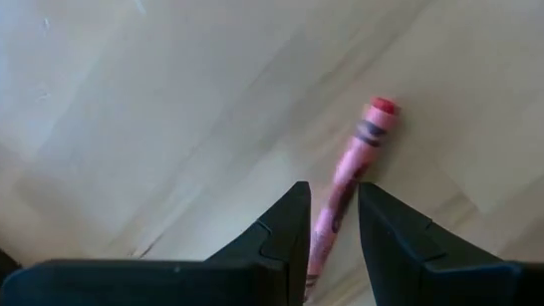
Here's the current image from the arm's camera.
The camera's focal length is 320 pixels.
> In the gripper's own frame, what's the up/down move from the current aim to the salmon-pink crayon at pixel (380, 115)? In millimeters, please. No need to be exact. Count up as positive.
28
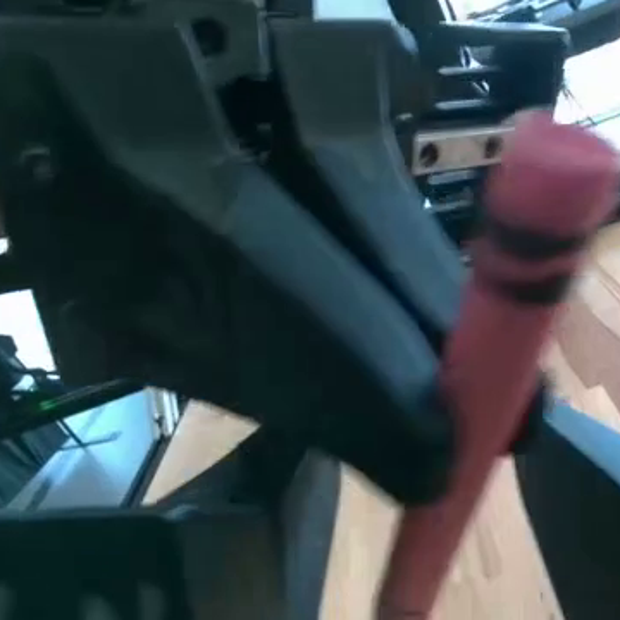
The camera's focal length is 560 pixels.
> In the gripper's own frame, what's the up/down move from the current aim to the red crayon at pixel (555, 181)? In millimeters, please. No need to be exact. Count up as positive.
50
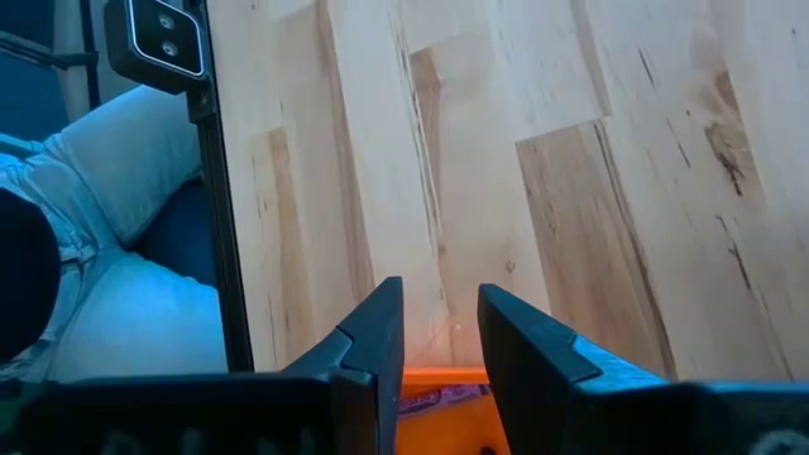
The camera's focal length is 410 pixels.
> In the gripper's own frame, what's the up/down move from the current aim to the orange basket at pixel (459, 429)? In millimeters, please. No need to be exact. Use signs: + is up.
-108
